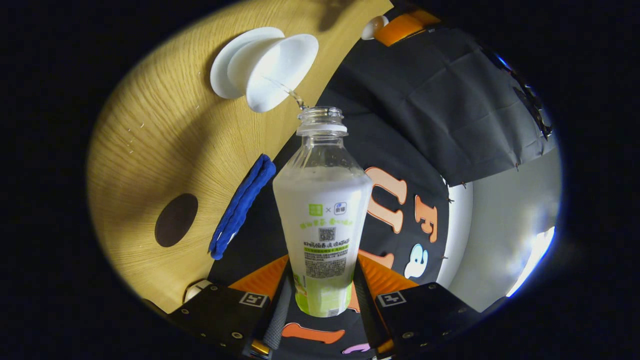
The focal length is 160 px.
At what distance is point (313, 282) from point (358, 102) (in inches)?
36.11

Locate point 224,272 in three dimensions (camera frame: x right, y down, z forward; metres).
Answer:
(-0.354, 0.366, 0.423)

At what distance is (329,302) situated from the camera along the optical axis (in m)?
0.102

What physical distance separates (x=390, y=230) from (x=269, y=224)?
1.720 ft

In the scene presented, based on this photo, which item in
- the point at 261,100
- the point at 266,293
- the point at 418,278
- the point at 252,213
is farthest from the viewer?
the point at 418,278

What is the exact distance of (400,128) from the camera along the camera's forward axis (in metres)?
0.837

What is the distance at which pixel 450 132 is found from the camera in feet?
2.413

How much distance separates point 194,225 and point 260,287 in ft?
0.716

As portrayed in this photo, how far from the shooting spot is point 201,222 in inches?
9.02

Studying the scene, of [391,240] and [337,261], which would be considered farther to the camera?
[391,240]

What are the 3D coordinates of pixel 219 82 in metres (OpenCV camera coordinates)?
(-0.069, -0.078, 0.070)

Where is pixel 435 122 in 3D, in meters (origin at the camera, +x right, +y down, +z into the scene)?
(0.688, -0.419, 0.718)

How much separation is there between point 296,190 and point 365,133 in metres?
0.804

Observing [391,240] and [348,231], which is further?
[391,240]

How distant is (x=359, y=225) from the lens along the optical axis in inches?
3.54

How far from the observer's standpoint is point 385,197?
71.0 cm

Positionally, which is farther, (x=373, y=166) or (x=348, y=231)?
(x=373, y=166)

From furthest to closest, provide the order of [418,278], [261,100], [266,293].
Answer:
[418,278]
[261,100]
[266,293]

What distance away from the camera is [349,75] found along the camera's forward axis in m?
0.635

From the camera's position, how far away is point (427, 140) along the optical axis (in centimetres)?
83.2

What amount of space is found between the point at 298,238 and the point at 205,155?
15.5 centimetres

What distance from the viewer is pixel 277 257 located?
1.620 feet

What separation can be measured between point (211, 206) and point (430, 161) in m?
1.306
